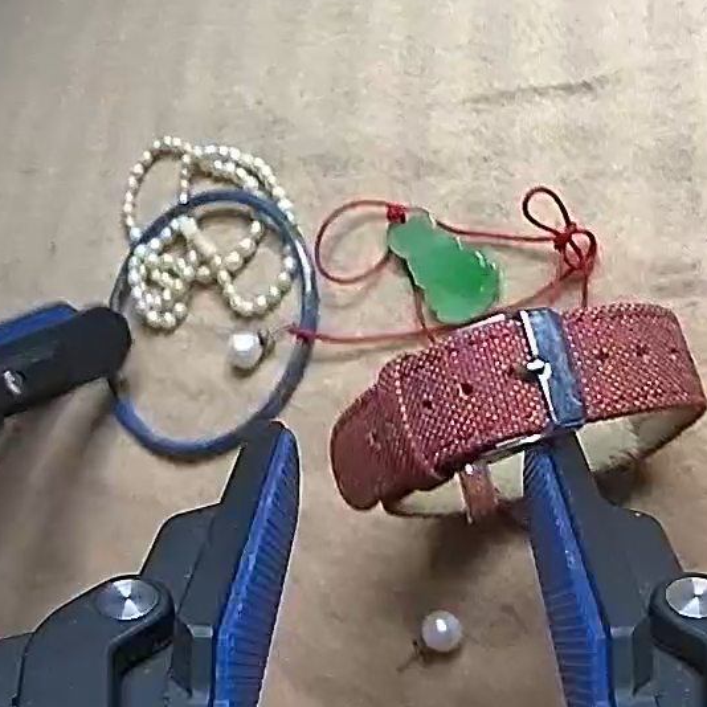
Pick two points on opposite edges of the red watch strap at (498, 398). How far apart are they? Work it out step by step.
Real size ≈ 6.3 cm
Edges: (330, 444), (688, 348)
Size in pixels = √((688 - 330)² + (444 - 348)²) = 371 px
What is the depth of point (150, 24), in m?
0.267
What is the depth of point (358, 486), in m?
0.134
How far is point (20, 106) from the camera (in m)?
0.286
